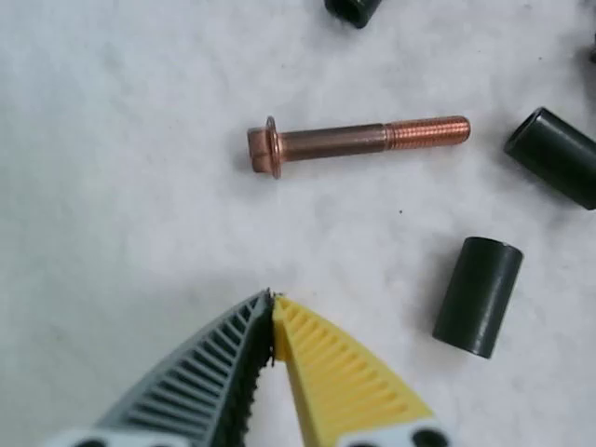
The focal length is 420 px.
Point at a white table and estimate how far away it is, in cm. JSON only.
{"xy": [113, 186], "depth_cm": 15.0}
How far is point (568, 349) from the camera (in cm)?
13.3
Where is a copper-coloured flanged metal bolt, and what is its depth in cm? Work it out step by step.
Position in the image: (358, 142)
Edge pixels: (249, 148), (432, 146)
Size in the image = √((432 − 249)² + (148 − 146)²) = 183 px
Actual size ≈ 6.1 cm
Depth = focal length × actual size / size in the image = 420 × 6.1 / 183 = 14.0 cm
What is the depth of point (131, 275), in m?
0.144
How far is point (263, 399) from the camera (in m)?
0.134
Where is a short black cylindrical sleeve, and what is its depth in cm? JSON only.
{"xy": [480, 294], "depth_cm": 12.5}
